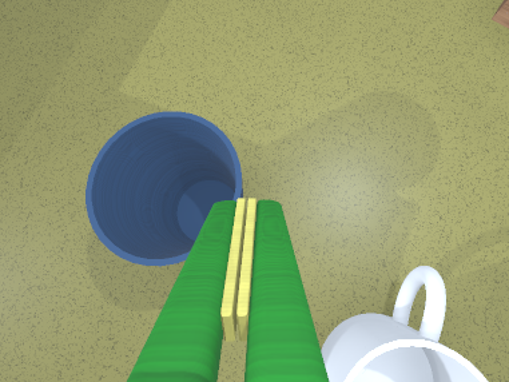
**how far left or right do the fingers have to go to be in line with the cup @ (160, 186)
Round it.**
Left: 3 inches

**Straight-line distance, gripper fingertips to the spot at pixel (242, 55)? Round it.**
9 inches

**Would the cup @ (160, 186) remain out ahead of the end effector after it moves 9 inches forward?**
No

